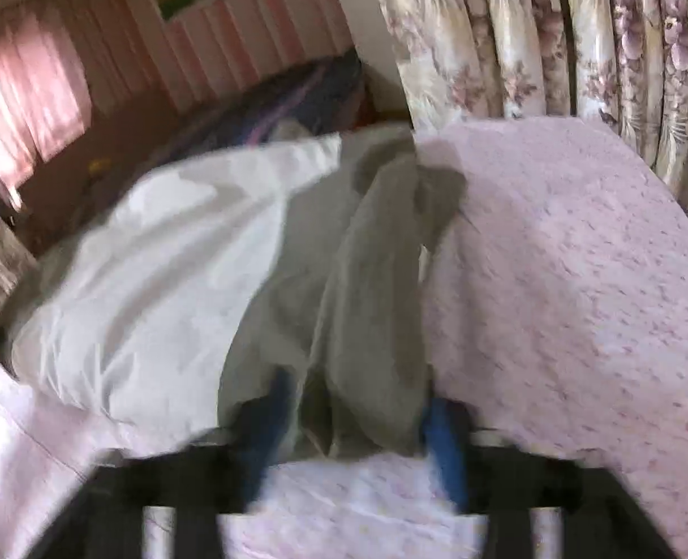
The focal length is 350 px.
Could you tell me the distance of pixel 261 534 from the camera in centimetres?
14.3

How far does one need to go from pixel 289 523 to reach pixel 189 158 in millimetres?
1653

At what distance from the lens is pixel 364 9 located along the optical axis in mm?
1855

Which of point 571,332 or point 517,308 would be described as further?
point 517,308

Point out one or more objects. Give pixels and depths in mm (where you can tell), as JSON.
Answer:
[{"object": "floral sheet", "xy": [605, 305], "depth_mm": 169}, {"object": "garment", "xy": [169, 271]}]

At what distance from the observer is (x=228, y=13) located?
2385 millimetres

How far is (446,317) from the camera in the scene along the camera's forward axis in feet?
0.68

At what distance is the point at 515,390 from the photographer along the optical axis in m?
0.16

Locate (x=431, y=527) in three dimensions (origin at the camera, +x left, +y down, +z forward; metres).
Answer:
(-0.039, 0.112, 0.125)

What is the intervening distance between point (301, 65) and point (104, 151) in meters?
1.90

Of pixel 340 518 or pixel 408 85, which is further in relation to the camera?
pixel 408 85

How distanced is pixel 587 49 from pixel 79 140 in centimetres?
329.7

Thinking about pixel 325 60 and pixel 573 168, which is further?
pixel 325 60

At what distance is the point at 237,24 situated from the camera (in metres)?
2.46

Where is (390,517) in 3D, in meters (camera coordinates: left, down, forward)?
(-0.021, 0.111, 0.135)

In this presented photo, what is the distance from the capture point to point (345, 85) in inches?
64.17

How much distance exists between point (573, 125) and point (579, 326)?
0.30 meters

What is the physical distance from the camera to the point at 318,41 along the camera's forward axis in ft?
8.30
